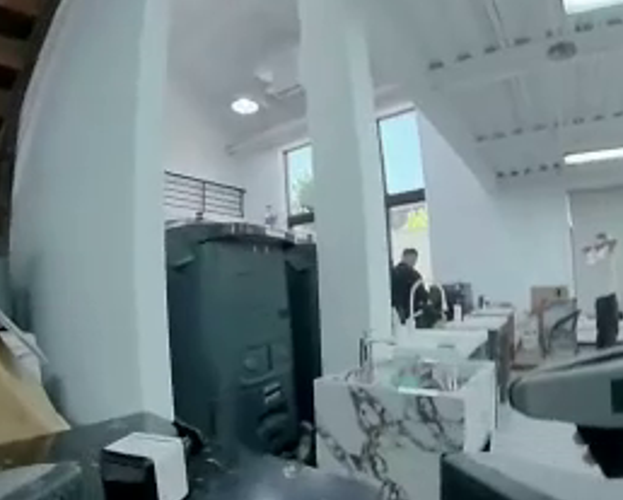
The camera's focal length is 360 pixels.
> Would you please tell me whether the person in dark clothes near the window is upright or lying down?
The person in dark clothes is upright.
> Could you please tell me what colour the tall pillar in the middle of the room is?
The pillar is white.
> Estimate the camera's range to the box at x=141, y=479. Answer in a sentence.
From the viewpoint of this photo, the box at x=141, y=479 is 0.28 meters away.
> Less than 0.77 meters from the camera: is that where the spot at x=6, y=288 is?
nope
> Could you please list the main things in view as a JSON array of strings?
["pillars", "large dark green container", "marble-patterned sink unit", "taps", "windows", "people", "ceiling lights", "black railing"]
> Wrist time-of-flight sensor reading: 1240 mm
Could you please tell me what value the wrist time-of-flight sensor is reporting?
The wrist time-of-flight sensor is reporting 1240 mm.
